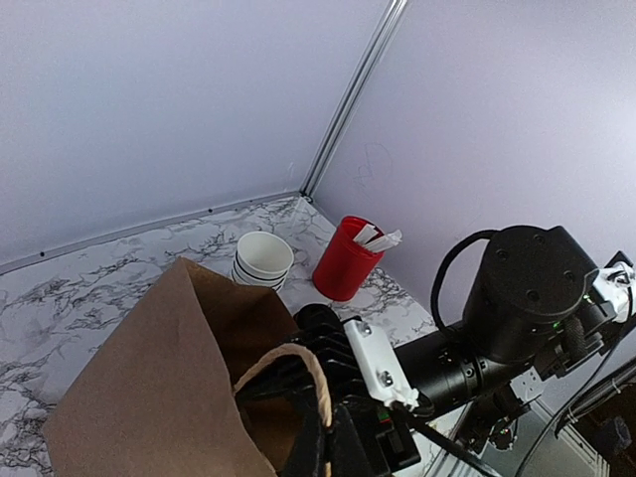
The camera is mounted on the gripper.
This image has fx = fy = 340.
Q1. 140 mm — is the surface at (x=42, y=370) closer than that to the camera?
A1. No.

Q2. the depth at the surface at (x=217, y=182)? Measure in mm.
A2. 752 mm.

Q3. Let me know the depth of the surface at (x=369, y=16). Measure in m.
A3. 0.69 m.

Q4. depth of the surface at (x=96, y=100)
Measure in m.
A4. 0.41 m.

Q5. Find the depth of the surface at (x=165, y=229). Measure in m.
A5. 0.67 m.

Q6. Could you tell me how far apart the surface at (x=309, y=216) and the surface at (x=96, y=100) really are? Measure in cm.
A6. 62 cm.

